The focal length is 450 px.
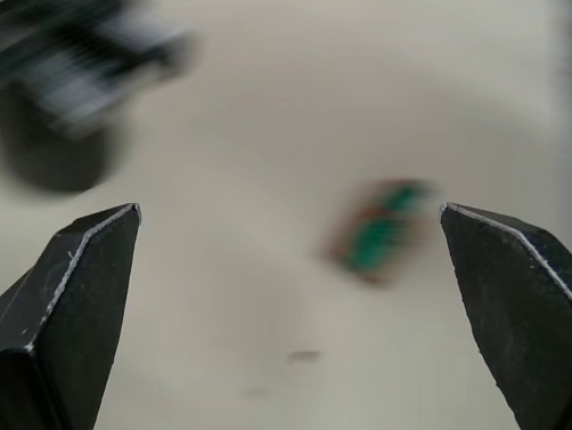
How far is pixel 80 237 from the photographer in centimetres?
7.1

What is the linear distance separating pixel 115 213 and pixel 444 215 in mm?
72

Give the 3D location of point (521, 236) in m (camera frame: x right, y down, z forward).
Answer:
(0.040, 0.004, 0.079)

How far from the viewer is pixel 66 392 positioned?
6.4cm

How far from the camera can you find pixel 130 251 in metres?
0.10

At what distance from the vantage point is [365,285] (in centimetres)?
16.0

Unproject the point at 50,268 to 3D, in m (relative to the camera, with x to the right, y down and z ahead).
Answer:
(-0.035, 0.008, 0.066)

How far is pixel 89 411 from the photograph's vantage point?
71 mm

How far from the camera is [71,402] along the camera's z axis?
0.213ft

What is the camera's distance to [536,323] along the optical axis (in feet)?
0.24

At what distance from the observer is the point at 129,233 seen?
93 millimetres

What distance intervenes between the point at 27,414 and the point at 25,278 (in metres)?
0.02

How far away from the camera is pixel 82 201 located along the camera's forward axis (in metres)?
0.14

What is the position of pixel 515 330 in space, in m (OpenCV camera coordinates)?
(0.038, 0.019, 0.078)
